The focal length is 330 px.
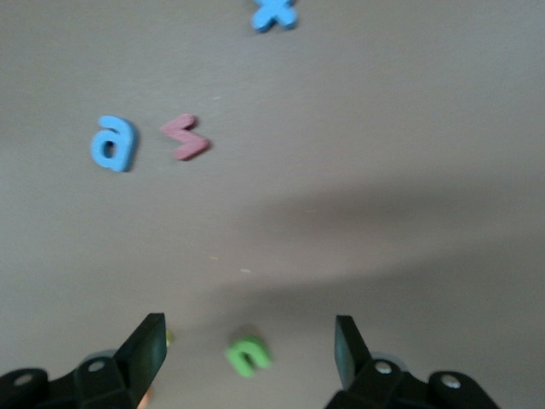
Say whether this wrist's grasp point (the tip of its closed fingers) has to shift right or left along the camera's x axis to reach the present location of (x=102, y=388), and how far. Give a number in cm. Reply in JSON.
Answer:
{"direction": "left", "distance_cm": 4.1}

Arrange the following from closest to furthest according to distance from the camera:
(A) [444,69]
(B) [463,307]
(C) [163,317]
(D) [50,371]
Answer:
(C) [163,317] → (A) [444,69] → (B) [463,307] → (D) [50,371]

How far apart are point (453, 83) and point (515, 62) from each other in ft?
0.119

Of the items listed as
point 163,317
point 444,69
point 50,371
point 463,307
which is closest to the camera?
point 163,317

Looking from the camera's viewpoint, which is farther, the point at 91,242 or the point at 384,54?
the point at 91,242

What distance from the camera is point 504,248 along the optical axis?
0.688ft

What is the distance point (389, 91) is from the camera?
0.201 metres

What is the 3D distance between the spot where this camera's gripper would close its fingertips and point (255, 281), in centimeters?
6.3

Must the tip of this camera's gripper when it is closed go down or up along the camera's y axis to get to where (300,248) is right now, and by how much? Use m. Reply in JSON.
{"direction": "up", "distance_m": 0.031}

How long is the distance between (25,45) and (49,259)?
0.145 meters

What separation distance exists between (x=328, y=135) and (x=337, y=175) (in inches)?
1.04

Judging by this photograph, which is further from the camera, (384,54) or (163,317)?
(384,54)

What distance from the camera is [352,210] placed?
0.214 meters

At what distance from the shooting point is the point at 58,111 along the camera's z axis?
21.8cm

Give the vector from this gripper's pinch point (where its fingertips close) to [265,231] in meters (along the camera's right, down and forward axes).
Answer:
(0.004, -0.043, 0.057)

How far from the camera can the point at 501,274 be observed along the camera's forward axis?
8.36 inches

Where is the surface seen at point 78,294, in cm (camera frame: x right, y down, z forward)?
(-14.3, 6.5, 23.8)

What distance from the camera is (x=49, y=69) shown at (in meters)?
0.215

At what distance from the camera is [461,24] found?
192 mm

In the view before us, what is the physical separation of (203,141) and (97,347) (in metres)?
0.174

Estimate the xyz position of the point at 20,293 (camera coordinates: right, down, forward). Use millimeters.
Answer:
(-188, 65, 241)

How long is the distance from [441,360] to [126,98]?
27.5 centimetres

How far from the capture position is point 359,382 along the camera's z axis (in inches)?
3.97

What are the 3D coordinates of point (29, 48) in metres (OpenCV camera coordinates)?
(-0.160, -0.103, 0.214)

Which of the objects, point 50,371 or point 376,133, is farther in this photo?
point 50,371

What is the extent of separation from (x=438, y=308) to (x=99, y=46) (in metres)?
0.281

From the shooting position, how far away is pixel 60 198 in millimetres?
227
